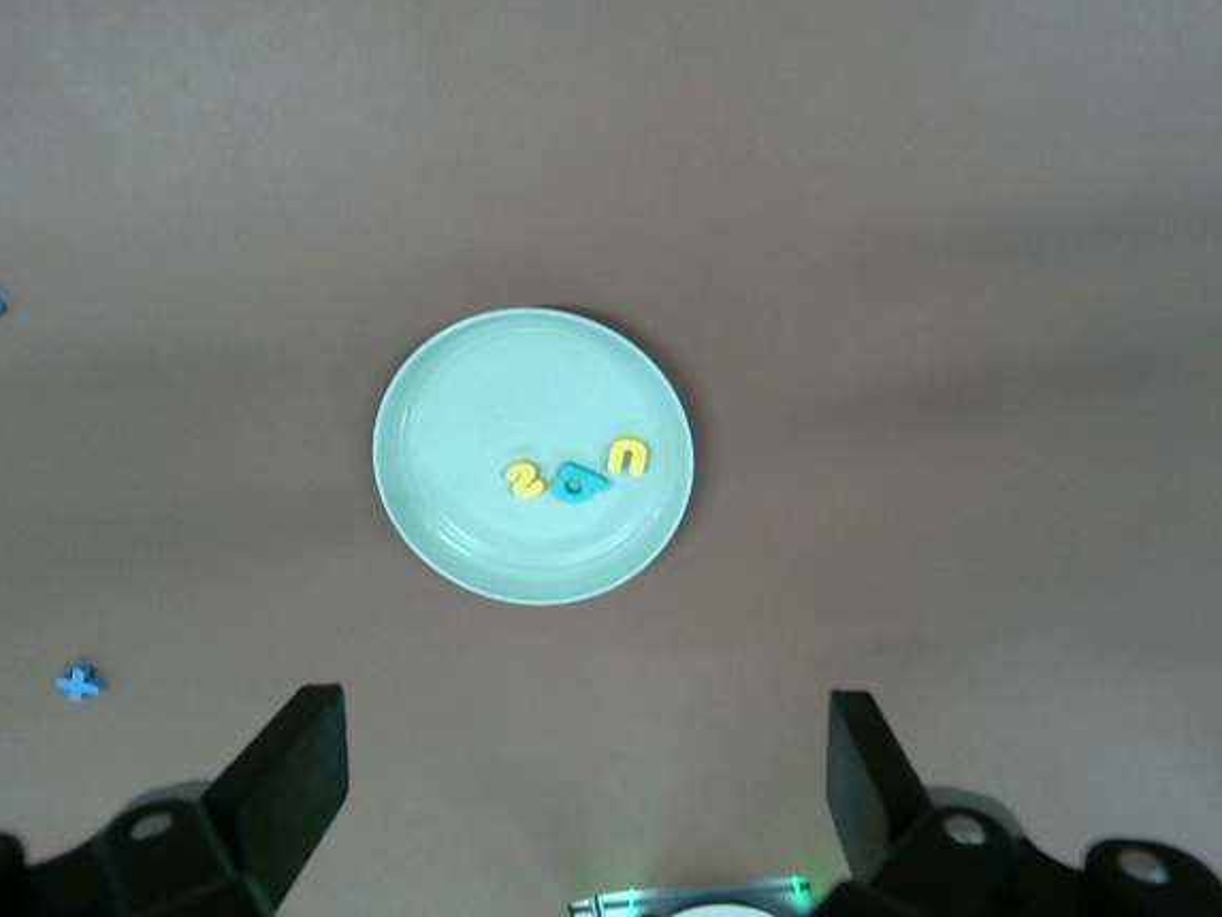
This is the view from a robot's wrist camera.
will need to grip the blue plate near (512, 404), how wide is it
A. 0.198 m
B. 0.065 m
C. 0.037 m
D. 0.113 m
A

Camera-to-blue plate near (512, 404) range?
A. 0.313 m
B. 0.522 m
B

